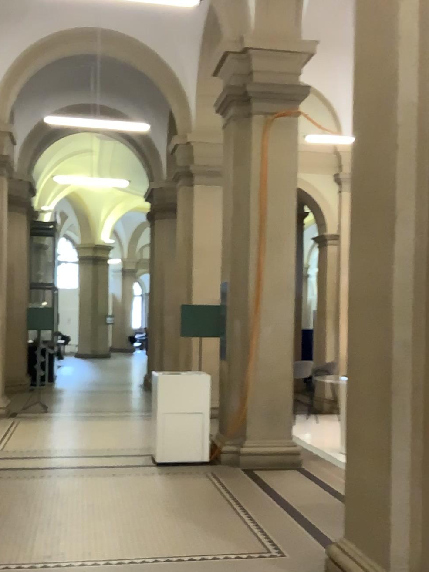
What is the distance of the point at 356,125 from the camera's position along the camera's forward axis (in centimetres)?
419

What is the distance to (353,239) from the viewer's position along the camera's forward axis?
4.24 metres

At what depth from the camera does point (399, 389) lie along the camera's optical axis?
385cm

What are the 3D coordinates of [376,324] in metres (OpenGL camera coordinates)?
(0.94, -0.22, -4.07)

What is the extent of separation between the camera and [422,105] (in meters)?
3.84

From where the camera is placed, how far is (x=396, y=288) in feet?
12.9

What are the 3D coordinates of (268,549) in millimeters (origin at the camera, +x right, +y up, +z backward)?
(369, -1787, -4657)

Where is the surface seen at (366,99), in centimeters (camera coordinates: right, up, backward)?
(88, 108, -414)

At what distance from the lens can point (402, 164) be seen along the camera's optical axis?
3.91 metres

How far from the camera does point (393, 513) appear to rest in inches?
150

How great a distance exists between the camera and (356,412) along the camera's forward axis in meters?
4.09

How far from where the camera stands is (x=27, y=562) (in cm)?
435
